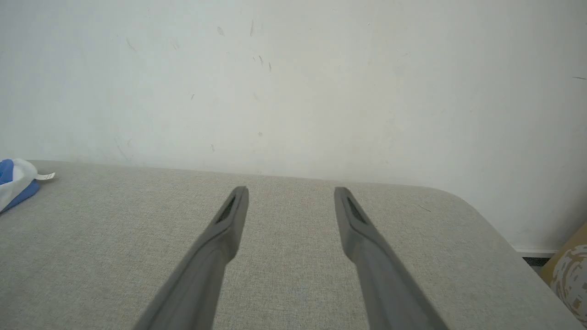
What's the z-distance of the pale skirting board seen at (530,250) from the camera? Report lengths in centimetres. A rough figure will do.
I'd say 67 cm.
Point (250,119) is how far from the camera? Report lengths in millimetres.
Depth: 527 mm.
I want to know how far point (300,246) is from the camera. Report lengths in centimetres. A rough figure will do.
28 cm.
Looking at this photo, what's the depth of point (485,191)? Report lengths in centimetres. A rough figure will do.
Around 57 cm.
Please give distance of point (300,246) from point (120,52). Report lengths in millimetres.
Around 544 mm, point to point.
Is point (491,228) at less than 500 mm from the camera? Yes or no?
Yes
